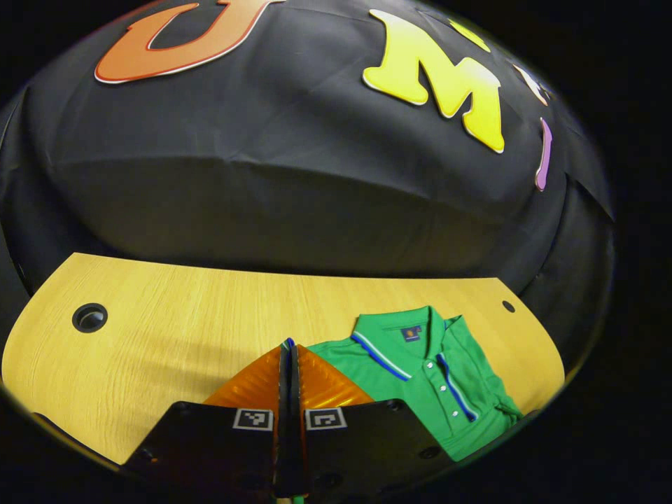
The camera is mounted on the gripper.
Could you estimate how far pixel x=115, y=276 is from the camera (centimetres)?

approx. 19.7 cm

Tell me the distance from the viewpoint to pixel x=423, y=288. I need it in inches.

approx. 15.9 in

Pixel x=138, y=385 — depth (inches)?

approx. 4.0 in

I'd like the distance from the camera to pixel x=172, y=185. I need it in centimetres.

approx. 21.3 cm

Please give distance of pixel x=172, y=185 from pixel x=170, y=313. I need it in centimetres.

approx. 18.1 cm

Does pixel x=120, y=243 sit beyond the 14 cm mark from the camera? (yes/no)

yes

